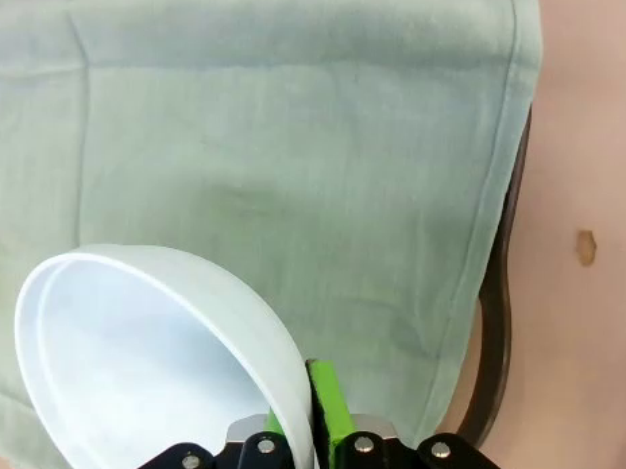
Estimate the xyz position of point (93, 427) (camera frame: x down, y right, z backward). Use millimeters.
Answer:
(82, -94, -184)

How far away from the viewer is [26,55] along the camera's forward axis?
222 mm

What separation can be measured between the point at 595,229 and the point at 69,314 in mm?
221

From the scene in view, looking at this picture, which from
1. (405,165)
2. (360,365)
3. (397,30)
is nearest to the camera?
(397,30)

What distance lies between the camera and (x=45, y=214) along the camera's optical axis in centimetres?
24.8

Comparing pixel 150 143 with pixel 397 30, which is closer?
pixel 397 30

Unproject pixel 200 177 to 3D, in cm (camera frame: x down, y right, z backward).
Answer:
(-2.7, -5.2, -22.1)

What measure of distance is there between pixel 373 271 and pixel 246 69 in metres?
0.103

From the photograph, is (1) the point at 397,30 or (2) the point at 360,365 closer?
(1) the point at 397,30

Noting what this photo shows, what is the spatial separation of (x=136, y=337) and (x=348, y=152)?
114mm

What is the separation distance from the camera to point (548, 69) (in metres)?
0.182

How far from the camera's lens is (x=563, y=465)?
21.5 cm

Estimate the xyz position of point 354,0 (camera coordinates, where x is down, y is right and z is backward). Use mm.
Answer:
(-91, 16, -176)

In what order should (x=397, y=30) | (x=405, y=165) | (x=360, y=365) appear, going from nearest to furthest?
(x=397, y=30) → (x=405, y=165) → (x=360, y=365)

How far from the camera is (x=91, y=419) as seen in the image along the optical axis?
0.604 feet

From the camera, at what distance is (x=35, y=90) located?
0.232 m

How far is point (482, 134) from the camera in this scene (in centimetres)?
17.6

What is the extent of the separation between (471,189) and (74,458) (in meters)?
0.196

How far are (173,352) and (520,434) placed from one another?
17.2 cm

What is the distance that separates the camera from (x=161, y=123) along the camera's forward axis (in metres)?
0.221

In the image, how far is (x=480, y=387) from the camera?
0.603 feet

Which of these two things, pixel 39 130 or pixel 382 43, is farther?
pixel 39 130

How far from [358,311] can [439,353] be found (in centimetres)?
4.0
